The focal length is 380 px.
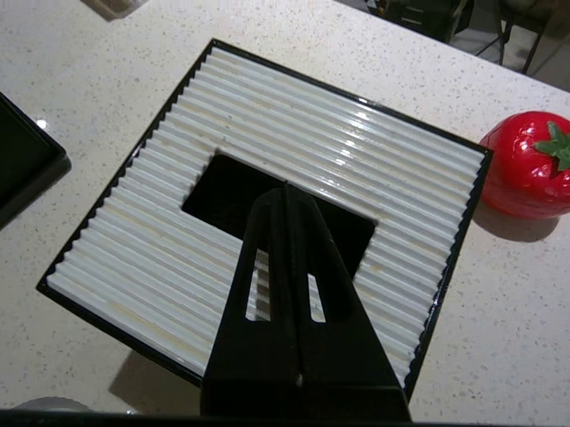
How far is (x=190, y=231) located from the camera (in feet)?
0.47

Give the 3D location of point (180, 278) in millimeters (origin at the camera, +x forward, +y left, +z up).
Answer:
(135, 38, -23)

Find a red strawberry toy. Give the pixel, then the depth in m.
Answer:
(544,162), 0.270 m

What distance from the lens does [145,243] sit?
0.457ft

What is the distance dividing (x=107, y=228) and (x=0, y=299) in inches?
8.13

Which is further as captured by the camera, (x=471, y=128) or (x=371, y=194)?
(x=471, y=128)

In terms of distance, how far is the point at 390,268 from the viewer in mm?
143

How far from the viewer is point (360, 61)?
376mm

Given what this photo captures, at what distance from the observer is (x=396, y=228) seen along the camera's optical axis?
14.8 cm

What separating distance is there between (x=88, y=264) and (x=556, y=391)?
313 millimetres

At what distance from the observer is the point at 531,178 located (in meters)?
0.27

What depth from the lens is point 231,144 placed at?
0.16 metres

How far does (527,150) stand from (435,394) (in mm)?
179

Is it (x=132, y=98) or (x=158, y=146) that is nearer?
(x=158, y=146)

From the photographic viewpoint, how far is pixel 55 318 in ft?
0.89

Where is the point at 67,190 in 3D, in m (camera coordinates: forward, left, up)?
(0.306, 0.183, 0.019)

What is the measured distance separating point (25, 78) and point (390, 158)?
1.164 ft
